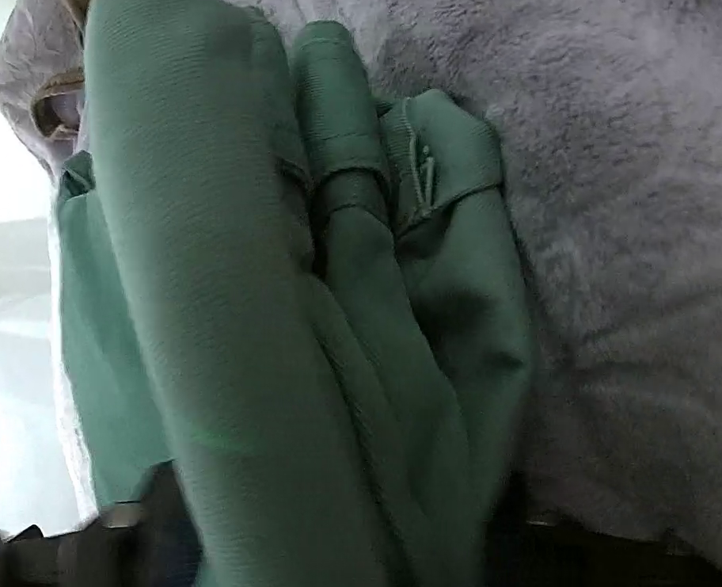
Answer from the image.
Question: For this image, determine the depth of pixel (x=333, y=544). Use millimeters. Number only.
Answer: 51

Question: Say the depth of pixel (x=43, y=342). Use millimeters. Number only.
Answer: 1358

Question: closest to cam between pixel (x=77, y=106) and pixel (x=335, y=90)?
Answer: pixel (x=335, y=90)

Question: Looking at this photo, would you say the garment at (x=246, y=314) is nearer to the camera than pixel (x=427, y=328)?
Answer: yes

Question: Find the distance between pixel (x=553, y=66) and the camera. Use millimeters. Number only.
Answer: 67

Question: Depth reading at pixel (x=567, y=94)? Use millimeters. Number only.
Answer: 66

